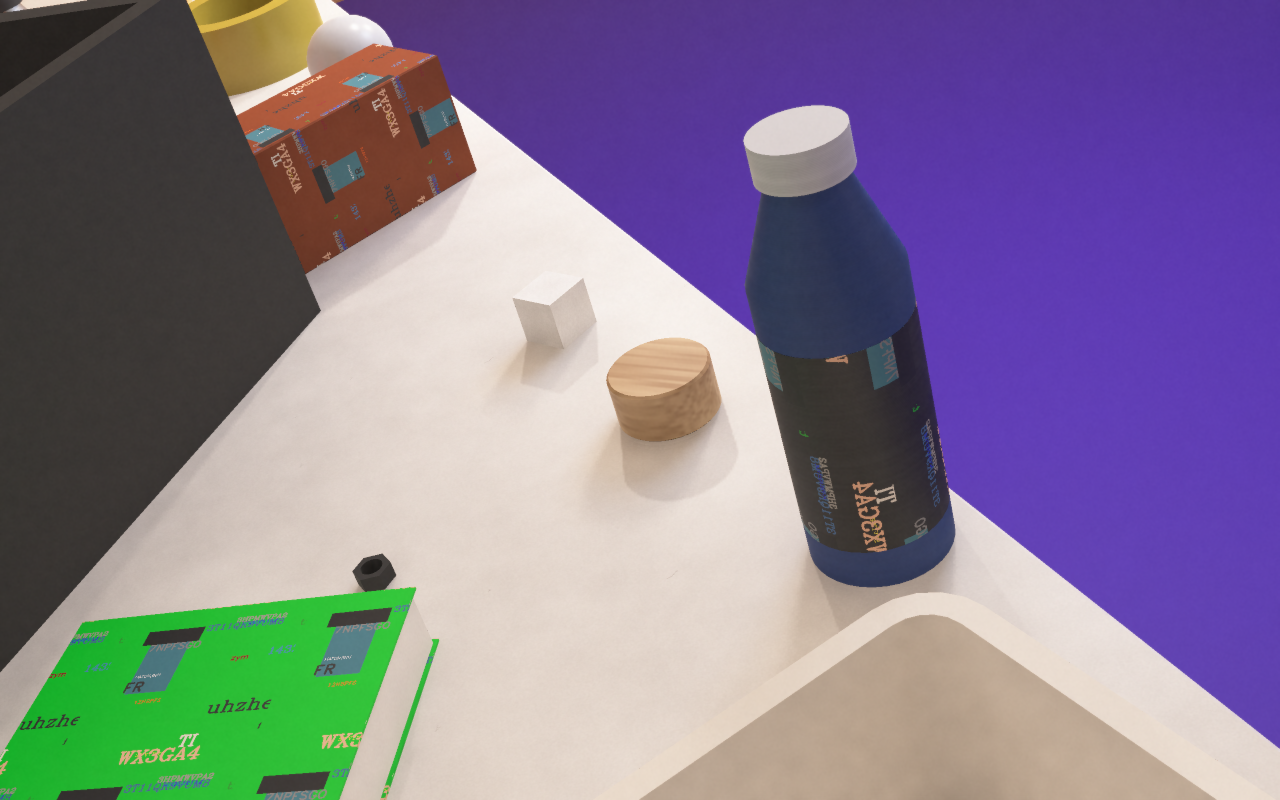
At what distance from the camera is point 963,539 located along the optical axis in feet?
1.60

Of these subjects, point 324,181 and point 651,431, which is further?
point 324,181

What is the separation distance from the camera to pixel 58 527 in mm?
588

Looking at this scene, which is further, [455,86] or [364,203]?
[455,86]

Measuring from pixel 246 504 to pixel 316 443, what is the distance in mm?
43

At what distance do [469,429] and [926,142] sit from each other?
1.63 m

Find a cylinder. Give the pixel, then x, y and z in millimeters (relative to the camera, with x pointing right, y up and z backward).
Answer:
(664, 389), at (9, 4, -566)

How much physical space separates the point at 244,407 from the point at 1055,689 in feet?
1.47

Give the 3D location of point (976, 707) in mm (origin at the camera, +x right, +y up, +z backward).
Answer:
(84, -77, -373)

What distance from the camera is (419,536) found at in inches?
22.26

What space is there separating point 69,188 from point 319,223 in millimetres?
196

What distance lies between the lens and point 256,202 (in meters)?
0.70

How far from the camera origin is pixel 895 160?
6.900ft

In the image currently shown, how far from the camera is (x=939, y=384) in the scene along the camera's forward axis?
1638 mm

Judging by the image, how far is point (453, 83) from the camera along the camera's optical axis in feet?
9.24

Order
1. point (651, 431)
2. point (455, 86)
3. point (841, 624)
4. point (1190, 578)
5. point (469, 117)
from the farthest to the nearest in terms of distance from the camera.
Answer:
1. point (455, 86)
2. point (1190, 578)
3. point (469, 117)
4. point (651, 431)
5. point (841, 624)

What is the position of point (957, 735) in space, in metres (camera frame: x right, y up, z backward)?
(0.082, -0.087, -0.385)

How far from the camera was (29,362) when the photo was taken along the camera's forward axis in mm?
574
